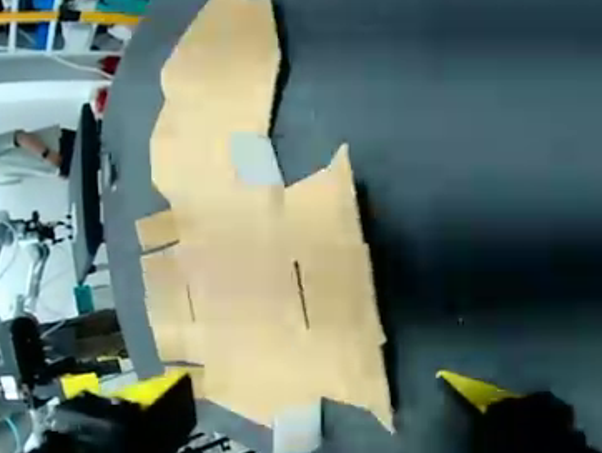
<question>Distance of the point at x=306, y=430 relative to the point at x=213, y=243, in cm?</question>
<answer>The distance is about 17.9 cm.</answer>
<question>How far does the camera sit from the point at x=193, y=315, in cm?</question>
<answer>About 35.8 cm from the camera.</answer>
<question>Checking: how far is the point at x=306, y=430 from my camera right now, in cm?</question>
<answer>Looks like 19.9 cm.</answer>
<question>Camera distance of the point at x=243, y=62, in cm?</question>
<answer>The point at x=243, y=62 sits about 25.3 cm away.</answer>
